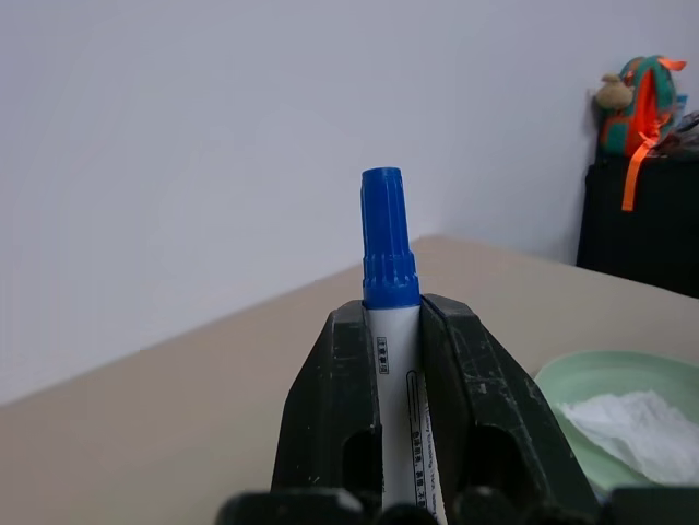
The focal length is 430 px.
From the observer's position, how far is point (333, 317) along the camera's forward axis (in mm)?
86

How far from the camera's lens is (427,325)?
8.9 cm

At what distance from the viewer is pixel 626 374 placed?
384 millimetres

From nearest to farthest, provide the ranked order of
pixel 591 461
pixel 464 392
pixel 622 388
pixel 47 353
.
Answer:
pixel 464 392, pixel 591 461, pixel 622 388, pixel 47 353

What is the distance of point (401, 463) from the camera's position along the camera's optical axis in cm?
9.3

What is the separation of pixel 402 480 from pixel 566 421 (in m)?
0.293

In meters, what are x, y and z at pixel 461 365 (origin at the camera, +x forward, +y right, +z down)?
(0.069, 0.018, 0.016)

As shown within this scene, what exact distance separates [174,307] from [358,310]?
1.684 feet

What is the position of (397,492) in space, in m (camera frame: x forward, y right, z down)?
(0.093, 0.010, 0.049)

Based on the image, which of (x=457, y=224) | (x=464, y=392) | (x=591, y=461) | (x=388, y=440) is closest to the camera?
(x=464, y=392)

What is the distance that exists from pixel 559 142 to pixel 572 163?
0.078 metres

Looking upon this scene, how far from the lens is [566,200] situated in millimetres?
1000

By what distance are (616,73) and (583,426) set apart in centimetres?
94.3

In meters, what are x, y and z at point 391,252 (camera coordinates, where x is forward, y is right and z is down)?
(0.094, 0.009, -0.003)

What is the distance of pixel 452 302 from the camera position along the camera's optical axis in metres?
0.093

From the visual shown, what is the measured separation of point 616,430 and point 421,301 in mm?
309

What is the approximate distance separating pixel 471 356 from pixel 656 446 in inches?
12.80

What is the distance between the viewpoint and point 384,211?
0.096 m

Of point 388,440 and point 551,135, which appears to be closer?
point 388,440

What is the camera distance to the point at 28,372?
469 millimetres

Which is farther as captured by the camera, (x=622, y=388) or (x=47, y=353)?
(x=47, y=353)

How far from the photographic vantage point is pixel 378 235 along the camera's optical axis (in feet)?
0.315

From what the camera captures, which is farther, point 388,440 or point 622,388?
point 622,388
